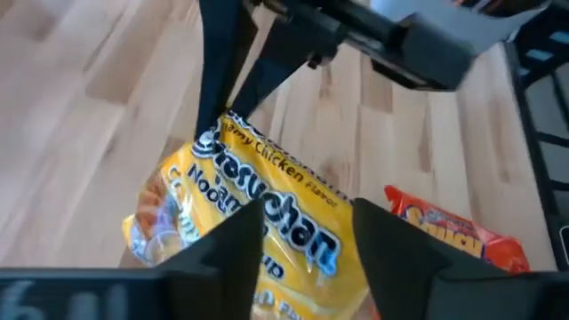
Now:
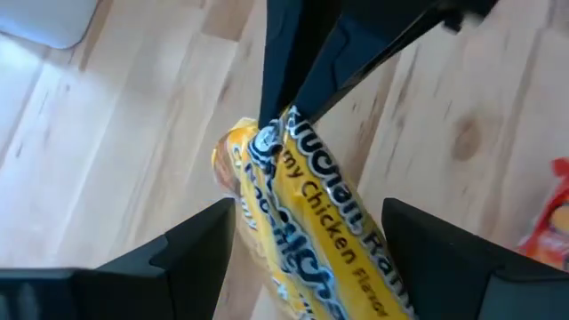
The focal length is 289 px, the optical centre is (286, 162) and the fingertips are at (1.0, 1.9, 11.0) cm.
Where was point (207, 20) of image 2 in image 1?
[92, 84]
